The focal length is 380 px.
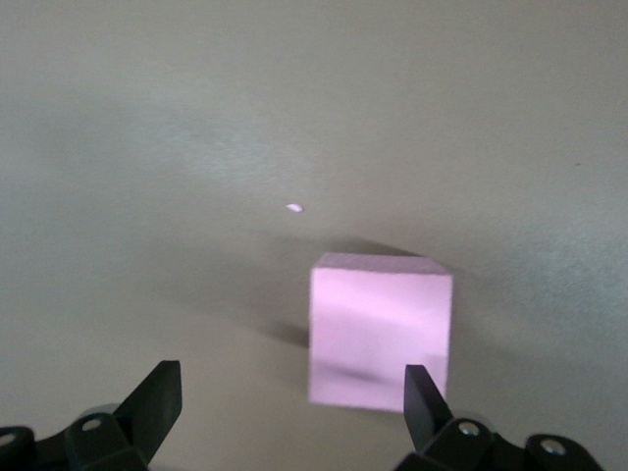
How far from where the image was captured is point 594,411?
213 mm

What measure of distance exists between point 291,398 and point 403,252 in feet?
0.376

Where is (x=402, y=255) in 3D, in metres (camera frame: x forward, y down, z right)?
(0.219, 0.009, 0.049)

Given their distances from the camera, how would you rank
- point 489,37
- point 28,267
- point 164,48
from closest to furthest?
point 489,37, point 164,48, point 28,267

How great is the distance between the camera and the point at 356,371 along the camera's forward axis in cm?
16.7

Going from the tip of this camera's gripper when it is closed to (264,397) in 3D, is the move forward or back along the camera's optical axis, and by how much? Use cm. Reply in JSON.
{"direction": "forward", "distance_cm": 7.5}

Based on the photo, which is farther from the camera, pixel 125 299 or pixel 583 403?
pixel 125 299

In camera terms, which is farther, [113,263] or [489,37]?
[113,263]

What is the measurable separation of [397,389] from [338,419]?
0.282 ft

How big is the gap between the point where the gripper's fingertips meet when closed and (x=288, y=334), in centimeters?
7.0

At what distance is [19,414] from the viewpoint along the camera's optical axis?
0.266 metres

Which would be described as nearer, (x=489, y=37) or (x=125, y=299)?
(x=489, y=37)

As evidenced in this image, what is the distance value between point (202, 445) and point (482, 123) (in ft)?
0.862

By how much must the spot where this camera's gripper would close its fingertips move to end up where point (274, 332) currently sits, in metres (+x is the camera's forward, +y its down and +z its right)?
(0.070, -0.005, -0.016)

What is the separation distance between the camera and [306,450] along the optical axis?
0.239 meters

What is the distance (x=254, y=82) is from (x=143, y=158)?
0.274 feet

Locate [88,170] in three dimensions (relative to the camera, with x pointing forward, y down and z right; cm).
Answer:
(24.1, -4.4, -14.6)

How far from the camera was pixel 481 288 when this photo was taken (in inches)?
8.46

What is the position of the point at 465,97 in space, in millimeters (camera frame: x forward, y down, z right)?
(206, -78, 81)

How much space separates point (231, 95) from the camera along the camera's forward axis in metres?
0.224

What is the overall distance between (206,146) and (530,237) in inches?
7.63

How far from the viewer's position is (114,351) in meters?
0.251

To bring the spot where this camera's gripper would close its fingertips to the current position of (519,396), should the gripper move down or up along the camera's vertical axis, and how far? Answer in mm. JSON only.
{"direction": "down", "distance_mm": 29}

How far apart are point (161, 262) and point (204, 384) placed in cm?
8.3

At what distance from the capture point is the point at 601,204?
202mm

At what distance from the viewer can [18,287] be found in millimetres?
257

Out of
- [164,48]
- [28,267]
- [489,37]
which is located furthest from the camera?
[28,267]
